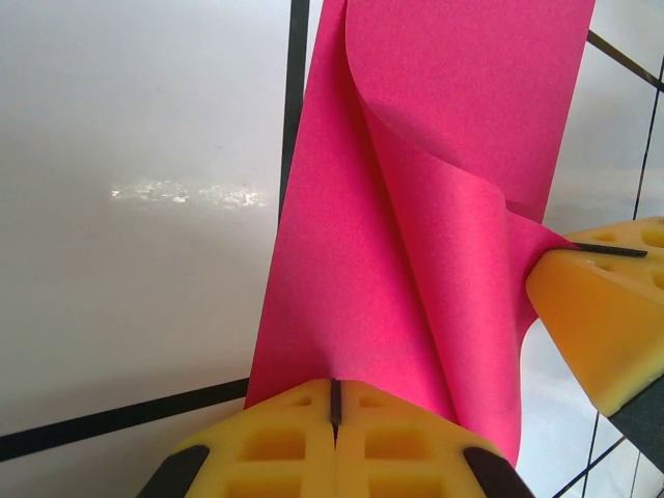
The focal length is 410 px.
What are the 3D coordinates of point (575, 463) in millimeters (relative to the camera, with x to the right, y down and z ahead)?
(126, 108, 208)

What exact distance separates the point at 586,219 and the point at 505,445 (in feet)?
0.33

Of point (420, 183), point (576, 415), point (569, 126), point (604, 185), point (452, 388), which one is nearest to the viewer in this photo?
point (420, 183)

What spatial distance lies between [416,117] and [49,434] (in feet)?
0.30

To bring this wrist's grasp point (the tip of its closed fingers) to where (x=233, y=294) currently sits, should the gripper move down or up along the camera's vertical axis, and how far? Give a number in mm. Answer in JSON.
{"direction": "up", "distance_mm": 26}

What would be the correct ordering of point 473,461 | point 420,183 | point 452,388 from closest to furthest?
point 473,461 < point 420,183 < point 452,388

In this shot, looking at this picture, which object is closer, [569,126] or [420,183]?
[420,183]

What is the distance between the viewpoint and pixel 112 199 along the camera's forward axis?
62 millimetres

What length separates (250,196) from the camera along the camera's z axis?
2.98 inches

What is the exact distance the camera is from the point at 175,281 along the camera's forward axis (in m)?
0.07

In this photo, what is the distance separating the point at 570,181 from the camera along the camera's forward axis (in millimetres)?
152

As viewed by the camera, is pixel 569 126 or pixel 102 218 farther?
pixel 569 126

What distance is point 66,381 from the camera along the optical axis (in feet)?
0.20

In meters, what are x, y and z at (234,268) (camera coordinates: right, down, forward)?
(-0.018, 0.003, 0.076)

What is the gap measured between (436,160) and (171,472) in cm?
6.8

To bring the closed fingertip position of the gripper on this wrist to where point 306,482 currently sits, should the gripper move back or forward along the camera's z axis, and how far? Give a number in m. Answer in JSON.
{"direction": "back", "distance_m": 0.037}

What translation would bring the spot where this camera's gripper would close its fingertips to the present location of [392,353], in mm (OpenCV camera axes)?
(14, -9, 8)

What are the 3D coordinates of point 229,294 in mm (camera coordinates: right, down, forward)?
(-19, 8, 76)

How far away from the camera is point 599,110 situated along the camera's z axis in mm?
158

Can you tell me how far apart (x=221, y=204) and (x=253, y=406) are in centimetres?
4.2

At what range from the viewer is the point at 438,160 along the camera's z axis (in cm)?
7.8

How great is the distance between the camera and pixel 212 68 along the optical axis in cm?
6.8

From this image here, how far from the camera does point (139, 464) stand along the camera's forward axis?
0.234 feet

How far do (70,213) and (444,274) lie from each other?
0.07 m

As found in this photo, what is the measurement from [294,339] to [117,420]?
1.36 inches

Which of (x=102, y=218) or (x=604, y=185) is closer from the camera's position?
(x=102, y=218)

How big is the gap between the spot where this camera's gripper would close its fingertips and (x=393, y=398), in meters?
0.02
